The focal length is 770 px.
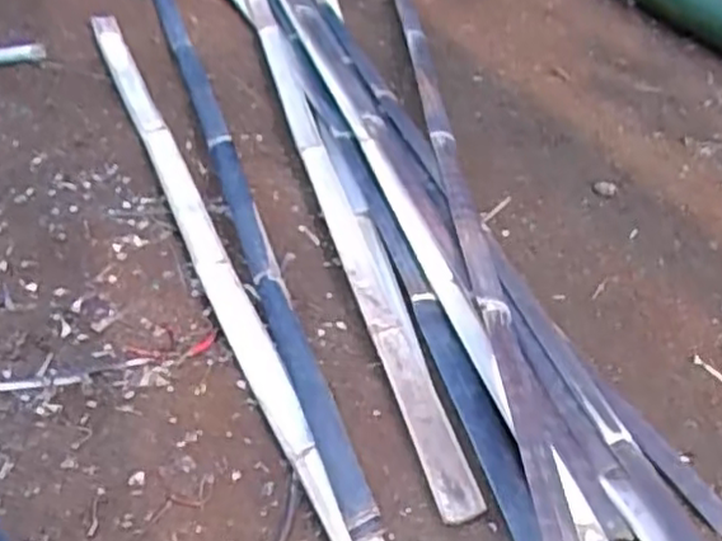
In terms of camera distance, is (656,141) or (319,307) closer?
(319,307)

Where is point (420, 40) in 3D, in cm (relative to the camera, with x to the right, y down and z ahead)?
(14.8, -57.7, 191.4)

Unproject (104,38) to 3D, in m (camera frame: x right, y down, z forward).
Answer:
(-0.614, -0.556, 1.830)

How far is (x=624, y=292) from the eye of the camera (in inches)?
47.90

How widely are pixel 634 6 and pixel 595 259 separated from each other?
2.821ft

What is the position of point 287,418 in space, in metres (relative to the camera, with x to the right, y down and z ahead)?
(-0.093, 0.187, 0.981)

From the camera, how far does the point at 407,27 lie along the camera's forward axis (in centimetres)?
193.0

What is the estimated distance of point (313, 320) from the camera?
1173mm

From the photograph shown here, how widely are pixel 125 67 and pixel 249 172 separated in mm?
451

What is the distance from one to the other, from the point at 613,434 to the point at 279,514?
0.414 metres

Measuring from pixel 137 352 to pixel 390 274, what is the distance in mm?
392

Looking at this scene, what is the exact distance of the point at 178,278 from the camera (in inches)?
47.72

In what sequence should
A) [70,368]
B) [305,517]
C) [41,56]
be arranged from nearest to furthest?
1. [305,517]
2. [70,368]
3. [41,56]

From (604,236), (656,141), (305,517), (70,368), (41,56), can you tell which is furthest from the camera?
(41,56)

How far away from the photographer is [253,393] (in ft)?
3.349

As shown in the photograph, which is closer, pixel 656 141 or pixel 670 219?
pixel 670 219

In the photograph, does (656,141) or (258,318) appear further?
(656,141)

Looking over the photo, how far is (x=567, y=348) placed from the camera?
1.104 metres

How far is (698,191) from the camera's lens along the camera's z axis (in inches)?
54.47

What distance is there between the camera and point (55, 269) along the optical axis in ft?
4.025

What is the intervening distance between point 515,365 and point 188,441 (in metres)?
0.415

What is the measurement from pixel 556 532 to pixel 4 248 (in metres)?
0.963

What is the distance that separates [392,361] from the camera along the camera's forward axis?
3.529 feet
